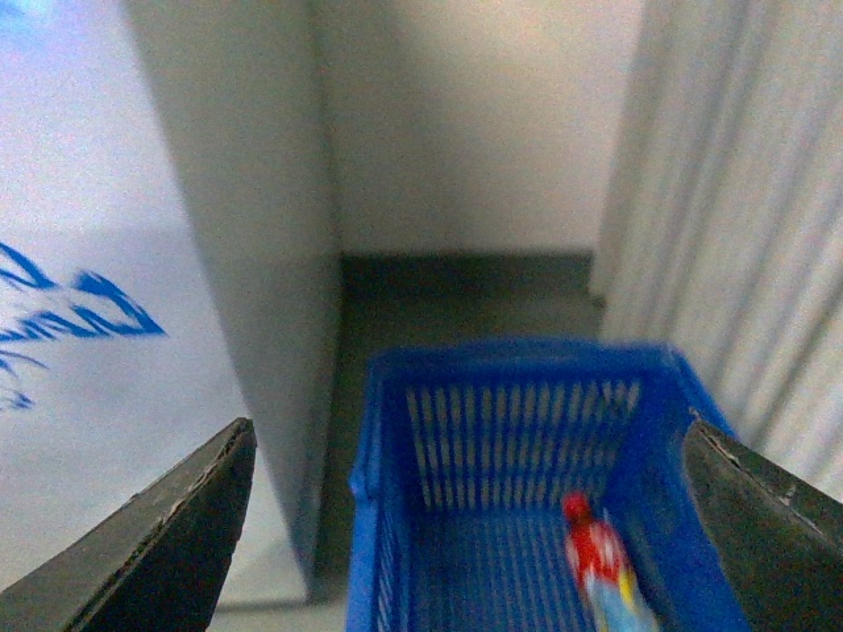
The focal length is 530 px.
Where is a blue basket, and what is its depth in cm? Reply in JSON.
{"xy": [374, 436], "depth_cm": 46.7}
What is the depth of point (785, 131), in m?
0.443
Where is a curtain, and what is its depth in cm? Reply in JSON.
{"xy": [738, 198], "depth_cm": 50.6}
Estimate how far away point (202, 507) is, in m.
0.079
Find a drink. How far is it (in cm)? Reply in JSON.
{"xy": [596, 553], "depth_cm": 56.5}
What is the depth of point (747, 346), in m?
0.515
